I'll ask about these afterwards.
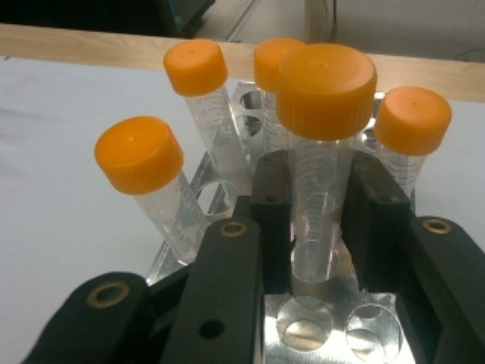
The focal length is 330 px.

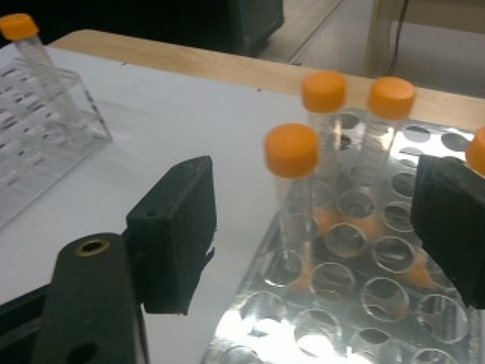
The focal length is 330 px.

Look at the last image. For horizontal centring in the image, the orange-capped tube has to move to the left.
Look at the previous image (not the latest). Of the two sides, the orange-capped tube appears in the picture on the right.
